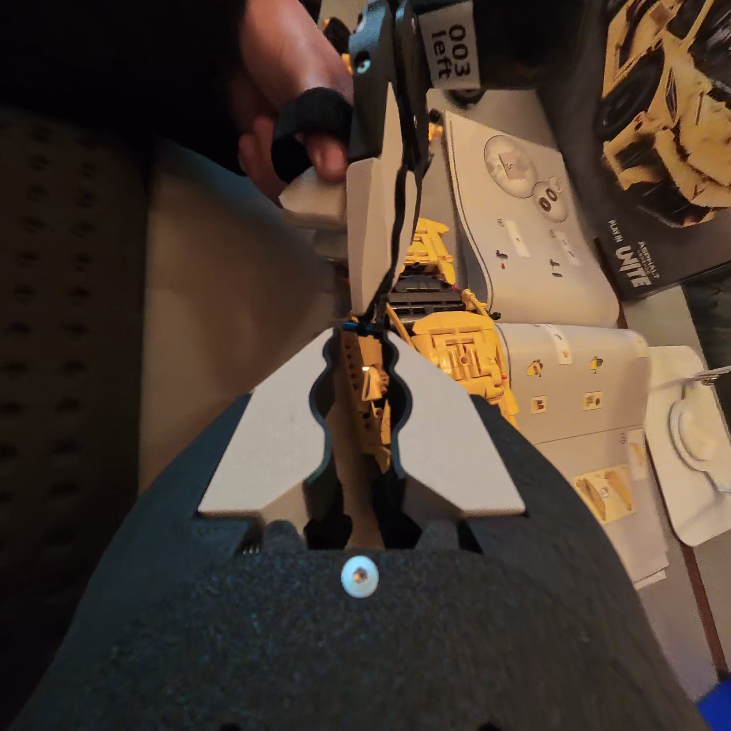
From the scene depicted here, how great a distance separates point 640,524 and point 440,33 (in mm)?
448

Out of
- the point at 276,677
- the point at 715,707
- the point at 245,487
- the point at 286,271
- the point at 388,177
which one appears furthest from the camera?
the point at 715,707

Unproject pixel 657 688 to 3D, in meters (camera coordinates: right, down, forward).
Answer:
(0.040, 0.044, 0.042)

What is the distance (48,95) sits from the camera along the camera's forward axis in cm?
18.5

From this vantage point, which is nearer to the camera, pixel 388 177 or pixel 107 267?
pixel 388 177

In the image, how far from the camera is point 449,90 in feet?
1.227

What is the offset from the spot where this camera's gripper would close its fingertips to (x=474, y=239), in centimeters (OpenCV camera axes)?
(11.2, -11.3, 16.1)

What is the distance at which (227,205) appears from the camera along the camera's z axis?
24.2 centimetres

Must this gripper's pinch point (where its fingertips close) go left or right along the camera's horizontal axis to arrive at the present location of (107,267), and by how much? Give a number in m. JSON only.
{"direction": "left", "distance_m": 0.155}

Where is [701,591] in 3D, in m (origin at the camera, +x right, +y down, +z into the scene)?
(0.361, 0.243, 0.329)

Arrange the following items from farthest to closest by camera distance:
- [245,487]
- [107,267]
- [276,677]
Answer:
1. [107,267]
2. [245,487]
3. [276,677]

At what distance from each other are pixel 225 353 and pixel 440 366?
0.148m

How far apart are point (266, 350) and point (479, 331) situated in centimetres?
15.5

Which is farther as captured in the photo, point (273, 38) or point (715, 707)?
point (715, 707)

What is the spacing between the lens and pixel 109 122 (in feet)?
0.667

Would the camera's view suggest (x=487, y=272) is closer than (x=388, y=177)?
No

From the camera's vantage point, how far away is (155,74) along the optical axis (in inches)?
6.83

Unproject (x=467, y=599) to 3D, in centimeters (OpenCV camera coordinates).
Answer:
(1.6, 3.6, 4.7)

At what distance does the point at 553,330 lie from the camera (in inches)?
11.78

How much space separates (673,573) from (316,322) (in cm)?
44.6

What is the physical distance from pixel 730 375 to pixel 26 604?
2795 mm

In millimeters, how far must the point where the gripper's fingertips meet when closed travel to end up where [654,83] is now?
466

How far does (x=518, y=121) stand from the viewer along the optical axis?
1.345 ft

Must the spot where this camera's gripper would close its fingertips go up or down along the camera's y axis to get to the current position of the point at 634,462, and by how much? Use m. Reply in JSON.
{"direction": "down", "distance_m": 0.120}

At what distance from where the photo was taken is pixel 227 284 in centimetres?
22.8

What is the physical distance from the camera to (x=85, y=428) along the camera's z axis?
16.5 centimetres

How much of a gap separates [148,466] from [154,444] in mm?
13
